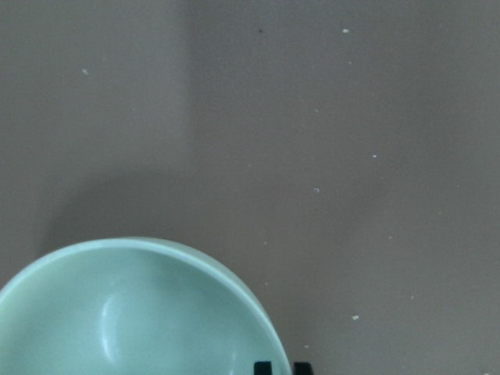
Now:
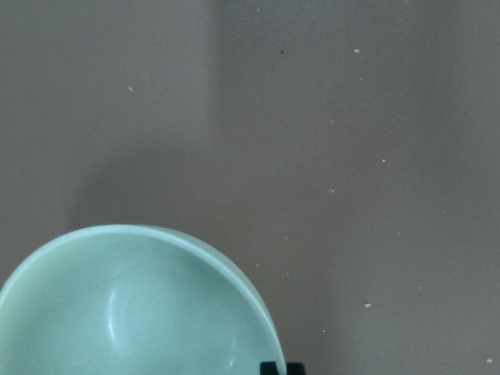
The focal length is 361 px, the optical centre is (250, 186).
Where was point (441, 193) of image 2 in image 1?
[438, 192]
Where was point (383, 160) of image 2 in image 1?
[374, 155]
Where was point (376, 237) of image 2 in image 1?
[366, 241]
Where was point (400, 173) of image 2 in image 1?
[392, 170]
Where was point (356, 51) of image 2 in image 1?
[345, 31]
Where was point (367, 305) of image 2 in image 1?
[355, 317]
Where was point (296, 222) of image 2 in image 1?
[276, 225]
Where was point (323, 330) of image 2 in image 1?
[306, 345]
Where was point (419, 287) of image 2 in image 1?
[412, 297]
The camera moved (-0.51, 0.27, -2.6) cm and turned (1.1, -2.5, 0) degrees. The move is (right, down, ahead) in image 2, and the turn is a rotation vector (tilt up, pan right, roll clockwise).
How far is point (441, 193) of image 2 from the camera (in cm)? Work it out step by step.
Same point in image 1: (438, 192)
Lens distortion: small
Without the rotation = (438, 192) rotated by (-1.1, 2.5, 0) degrees = (459, 199)
Shift in x = 459 − 441 = 18 px
Pixels from centre = 459 − 250 = 209 px
Depth = (focal length × move right − pixels from centre × move ahead) ÷ shift = (361 × (-0.51) − 209 × (-2.6)) ÷ 18 = (-184.11 − (-543.4)) ÷ 18 = 359.29 ÷ 18 = 20.0 cm
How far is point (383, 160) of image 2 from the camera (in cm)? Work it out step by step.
Same point in image 1: (374, 155)
Lens distortion: small
Without the rotation = (374, 155) rotated by (-1.1, 2.5, 0) degrees = (392, 162)
Shift in x = 392 − 383 = 9 px, too small to triangulate
Depth ≈ 20.9 cm
